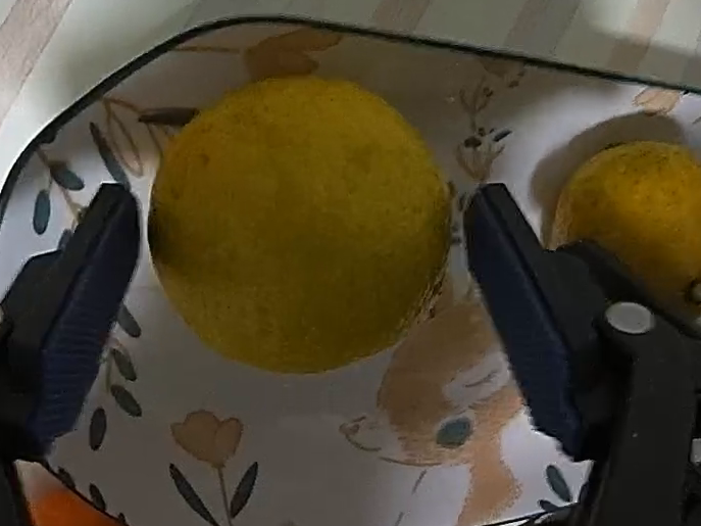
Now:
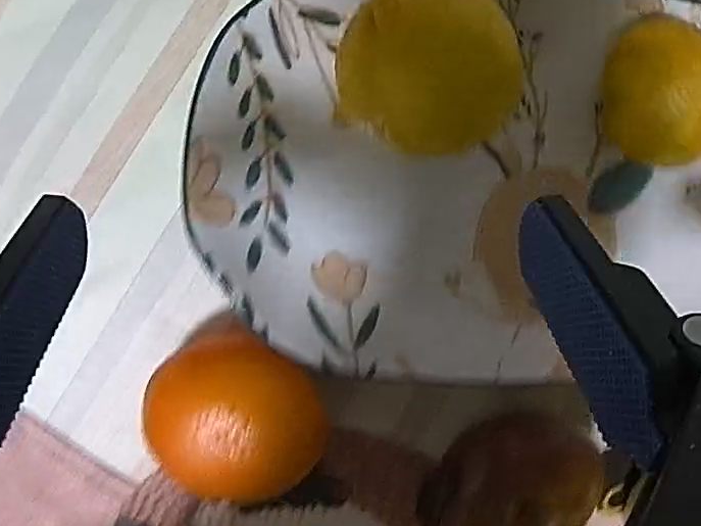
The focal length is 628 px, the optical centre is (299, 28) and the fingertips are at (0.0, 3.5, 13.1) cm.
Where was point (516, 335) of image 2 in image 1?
[420, 480]
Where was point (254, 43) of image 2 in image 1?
[69, 172]
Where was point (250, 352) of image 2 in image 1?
out of view
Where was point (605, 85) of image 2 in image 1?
[579, 232]
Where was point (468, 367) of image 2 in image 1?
out of view
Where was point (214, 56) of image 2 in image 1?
[13, 193]
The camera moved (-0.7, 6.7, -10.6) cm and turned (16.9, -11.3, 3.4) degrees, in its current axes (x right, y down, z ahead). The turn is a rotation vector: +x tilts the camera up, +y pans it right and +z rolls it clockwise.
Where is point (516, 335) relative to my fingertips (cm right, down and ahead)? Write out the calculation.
In image 1: (420, 480)
Lens distortion: too large to triangulate
Estimated depth ≈ 21.0 cm
Right of the camera ≈ 8.3 cm
Down from the camera ≈ 11.8 cm
Offset = (right, down, depth) - fingertips = (8.3, 11.8, 21.0) - (0.0, 3.5, 13.1) = (8.3, 8.3, 7.9) cm
Would the fingertips close on that exact spot? no
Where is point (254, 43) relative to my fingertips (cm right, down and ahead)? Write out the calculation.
In image 1: (69, 172)
Lens distortion: large, but it mostly cancels out here
Without the rotation = (69, 172) rotated by (-16.9, 11.3, -3.4) degrees = (198, 385)
Disparity in y = 385 - 43 = 342 px
Pixels from centre = 385 - 28 = 357 px
Depth = (focal length × move down - pixels from centre × move ahead) / disparity = (628 × 6.7 - 357 × (-10.6)) / 342 = (4207.6 - (-3784.2)) / 342 = 7991.8 / 342 = 23.4 cm
Right of the camera = (x - centre x) × depth / focal length = (254 - 299) × 23.4 / 628 = -1.7 cm
Down from the camera = (y - centre y) × depth / focal length = (43 - 28) × 23.4 / 628 = 0.6 cm
Offset = (right, down, depth) - fingertips = (-1.7, 0.6, 23.4) - (0.0, 3.5, 13.1) = (-1.7, -2.9, 10.3) cm
Would the fingertips close on that exact spot? no
